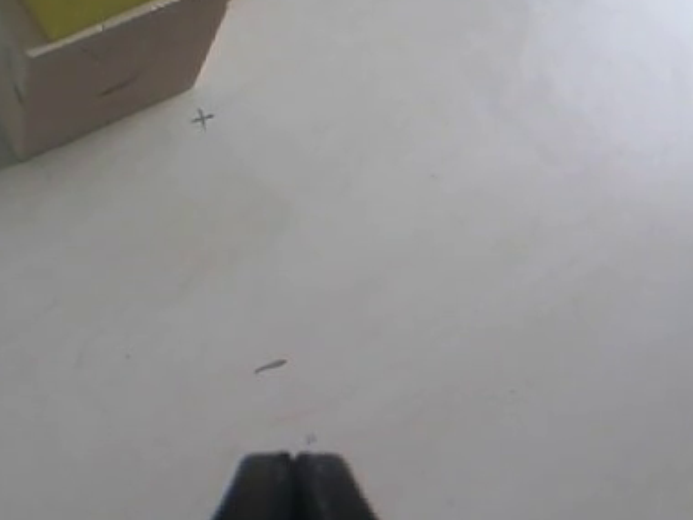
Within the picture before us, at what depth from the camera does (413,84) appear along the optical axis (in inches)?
16.12

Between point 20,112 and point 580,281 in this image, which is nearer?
point 20,112

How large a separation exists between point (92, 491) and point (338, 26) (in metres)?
0.225

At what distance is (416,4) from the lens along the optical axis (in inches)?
16.64

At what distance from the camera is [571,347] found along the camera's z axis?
39.8cm

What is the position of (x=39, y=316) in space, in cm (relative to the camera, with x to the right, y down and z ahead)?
(-11.2, 2.1, 32.1)

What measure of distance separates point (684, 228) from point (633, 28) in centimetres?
10.6

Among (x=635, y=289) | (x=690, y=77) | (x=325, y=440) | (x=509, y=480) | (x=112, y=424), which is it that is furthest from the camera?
(x=690, y=77)

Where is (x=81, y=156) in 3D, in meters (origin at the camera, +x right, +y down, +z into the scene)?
(-0.103, -0.040, 0.344)

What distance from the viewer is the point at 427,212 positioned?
1.287 feet

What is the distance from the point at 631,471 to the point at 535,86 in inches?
7.09

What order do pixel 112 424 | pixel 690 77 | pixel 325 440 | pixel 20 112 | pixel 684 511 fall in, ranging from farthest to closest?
pixel 690 77 → pixel 684 511 → pixel 325 440 → pixel 112 424 → pixel 20 112

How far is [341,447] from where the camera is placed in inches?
13.68

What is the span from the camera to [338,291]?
36.6cm

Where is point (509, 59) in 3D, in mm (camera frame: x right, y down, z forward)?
(77, -94, 433)

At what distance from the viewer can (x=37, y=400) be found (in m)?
0.312

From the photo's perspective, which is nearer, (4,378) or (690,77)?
(4,378)

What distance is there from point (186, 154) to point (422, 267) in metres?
0.109

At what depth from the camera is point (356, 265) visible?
37.3 centimetres

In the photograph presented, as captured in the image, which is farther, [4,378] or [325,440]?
[325,440]

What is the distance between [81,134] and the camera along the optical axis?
344 millimetres

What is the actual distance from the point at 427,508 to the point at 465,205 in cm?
13.2

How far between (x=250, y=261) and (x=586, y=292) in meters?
0.155
